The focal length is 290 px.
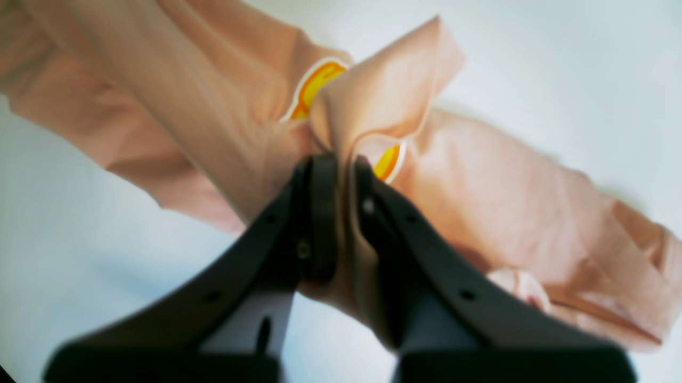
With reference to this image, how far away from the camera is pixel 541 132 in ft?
0.65

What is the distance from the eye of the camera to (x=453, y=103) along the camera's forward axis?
0.19 meters

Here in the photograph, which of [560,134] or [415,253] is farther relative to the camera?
[560,134]

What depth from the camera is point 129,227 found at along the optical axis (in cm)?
18.1

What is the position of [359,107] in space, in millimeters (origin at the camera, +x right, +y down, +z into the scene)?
(8, -35, 122)

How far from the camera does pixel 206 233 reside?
0.18 metres

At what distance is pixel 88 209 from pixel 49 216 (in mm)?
24

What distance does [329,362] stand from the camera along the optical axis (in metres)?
0.20

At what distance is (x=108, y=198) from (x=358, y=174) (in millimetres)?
169

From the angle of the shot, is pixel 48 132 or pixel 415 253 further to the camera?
pixel 48 132

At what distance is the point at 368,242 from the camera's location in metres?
0.10

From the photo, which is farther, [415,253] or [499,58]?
[499,58]

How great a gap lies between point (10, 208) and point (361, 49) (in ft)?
0.79

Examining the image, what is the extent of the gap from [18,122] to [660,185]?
424mm

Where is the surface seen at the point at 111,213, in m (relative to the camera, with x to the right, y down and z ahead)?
(-0.143, 0.013, 0.180)

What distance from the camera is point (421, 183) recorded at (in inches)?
6.69

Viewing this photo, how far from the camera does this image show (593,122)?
0.20 meters

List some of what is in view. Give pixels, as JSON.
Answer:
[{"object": "logo", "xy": [319, 85]}]
